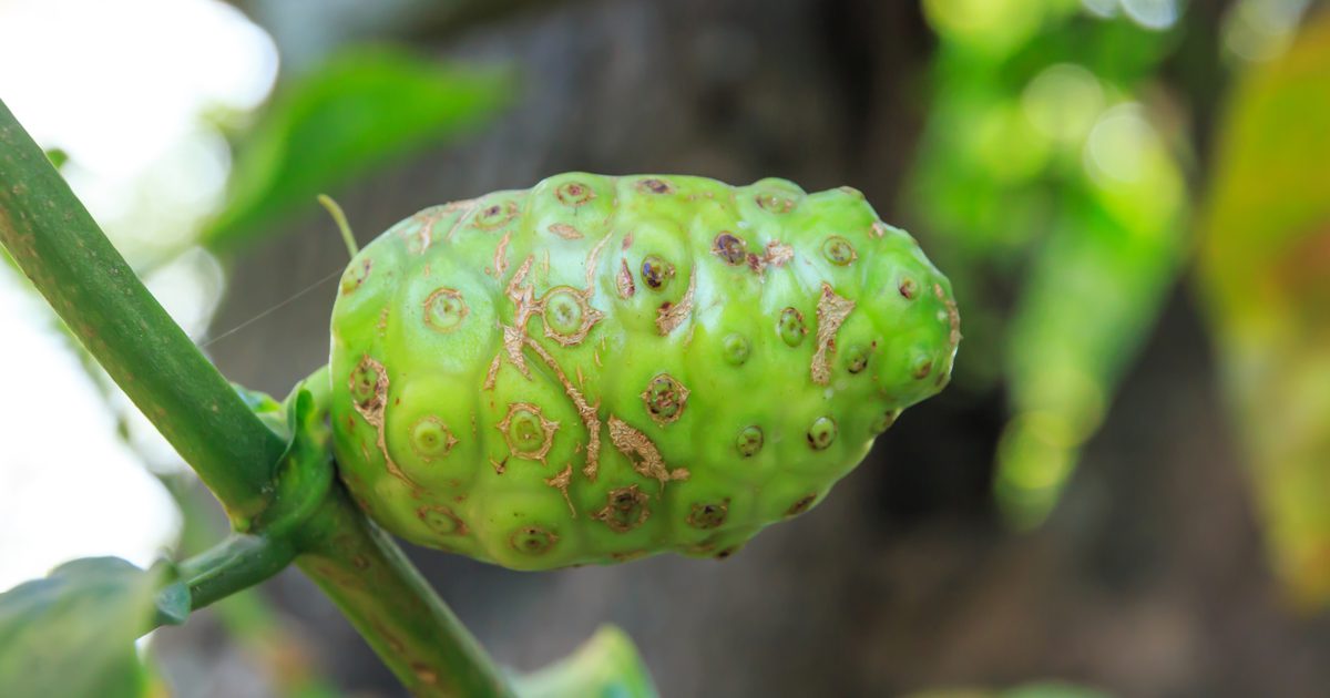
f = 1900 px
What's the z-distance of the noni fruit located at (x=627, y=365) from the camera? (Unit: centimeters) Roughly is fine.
about 23 cm
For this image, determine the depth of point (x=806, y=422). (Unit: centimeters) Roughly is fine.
about 24 cm
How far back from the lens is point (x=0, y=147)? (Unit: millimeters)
about 215 mm
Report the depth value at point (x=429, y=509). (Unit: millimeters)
about 239 mm
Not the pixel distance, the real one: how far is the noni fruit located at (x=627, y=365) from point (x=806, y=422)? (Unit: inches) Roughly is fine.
about 1 in
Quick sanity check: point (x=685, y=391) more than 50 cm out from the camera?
no
